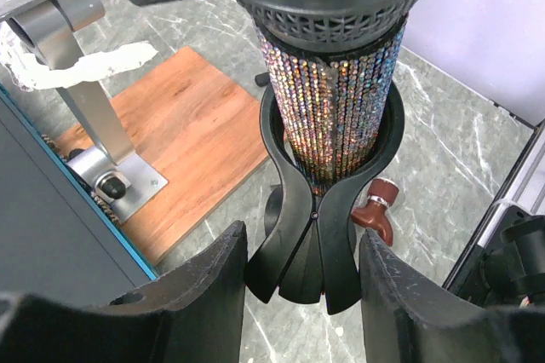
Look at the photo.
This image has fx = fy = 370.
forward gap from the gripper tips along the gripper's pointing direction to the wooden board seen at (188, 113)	32 centimeters
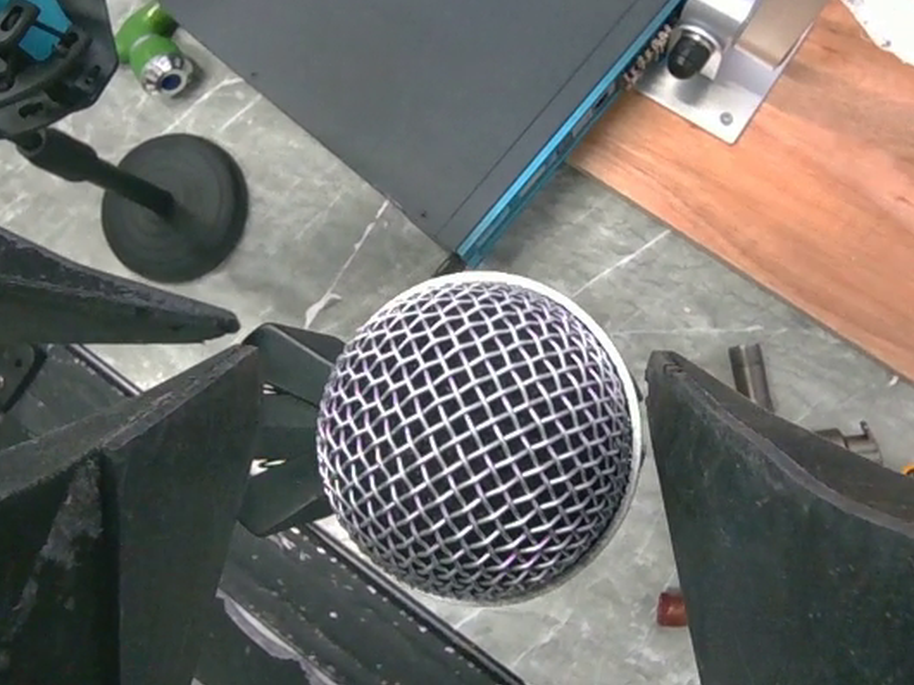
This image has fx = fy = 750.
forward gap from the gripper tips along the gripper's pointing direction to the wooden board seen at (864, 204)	25 centimeters
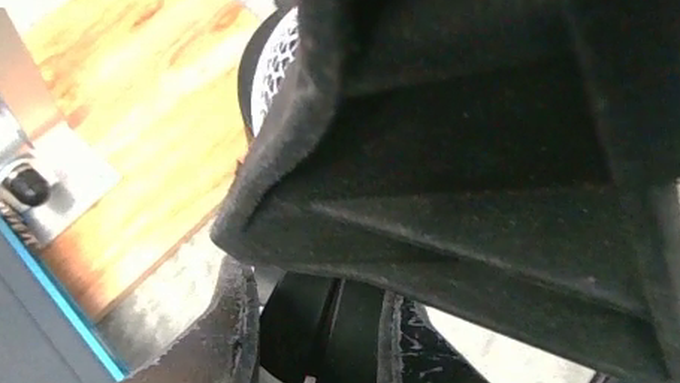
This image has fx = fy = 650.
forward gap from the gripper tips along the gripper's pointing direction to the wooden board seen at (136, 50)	34 centimeters
